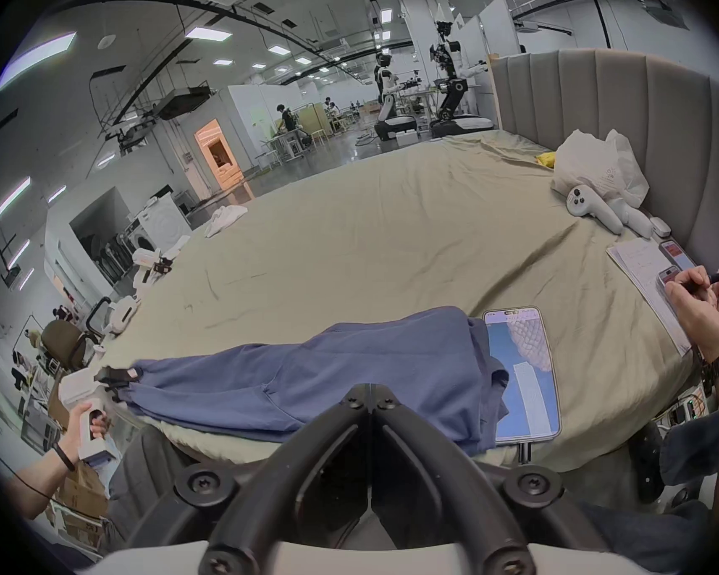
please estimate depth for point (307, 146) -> 5.780 m.
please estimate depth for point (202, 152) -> 5.518 m.
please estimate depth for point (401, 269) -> 0.376 m.
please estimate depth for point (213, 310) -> 0.483 m.
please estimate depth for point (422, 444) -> 0.064 m.
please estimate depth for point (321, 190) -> 0.828 m.
